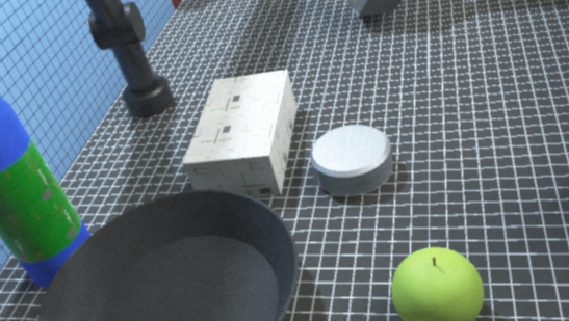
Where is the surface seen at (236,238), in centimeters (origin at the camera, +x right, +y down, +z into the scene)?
(-4.9, 7.9, 58.8)

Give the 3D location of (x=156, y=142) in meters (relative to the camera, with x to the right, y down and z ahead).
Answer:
(-0.170, -0.023, 0.770)

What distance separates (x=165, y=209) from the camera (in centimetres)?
60.3

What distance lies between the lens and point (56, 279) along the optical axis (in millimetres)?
541

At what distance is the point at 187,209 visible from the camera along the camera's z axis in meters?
0.60

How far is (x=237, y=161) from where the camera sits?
0.61m

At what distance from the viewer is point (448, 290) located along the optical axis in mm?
423

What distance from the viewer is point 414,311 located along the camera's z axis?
1.416 feet

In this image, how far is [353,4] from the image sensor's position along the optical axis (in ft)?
2.81

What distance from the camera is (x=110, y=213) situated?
674 mm

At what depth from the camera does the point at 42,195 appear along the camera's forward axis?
54.7 cm

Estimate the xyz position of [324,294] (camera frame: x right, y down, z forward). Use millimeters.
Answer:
(35, 120, 517)
